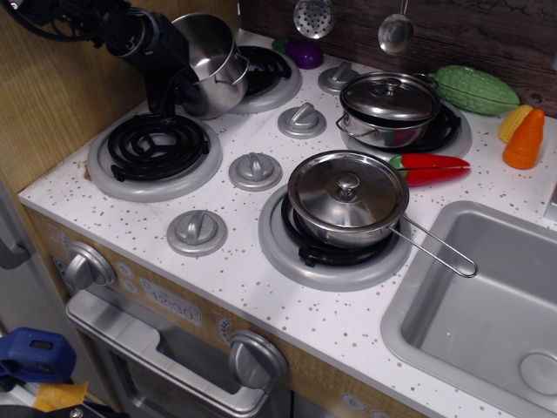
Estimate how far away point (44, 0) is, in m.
0.33
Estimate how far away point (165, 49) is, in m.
0.46
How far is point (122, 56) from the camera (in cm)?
46.0
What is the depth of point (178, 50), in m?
0.48
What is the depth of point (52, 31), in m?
0.36
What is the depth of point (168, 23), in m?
0.46
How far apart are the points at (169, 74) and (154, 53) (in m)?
0.04
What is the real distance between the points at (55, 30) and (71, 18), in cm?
1.6
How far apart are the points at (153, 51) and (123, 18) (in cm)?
3.8
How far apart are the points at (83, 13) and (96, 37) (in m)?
0.06
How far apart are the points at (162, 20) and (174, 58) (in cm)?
3.3
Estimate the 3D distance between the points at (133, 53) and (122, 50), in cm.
0.9
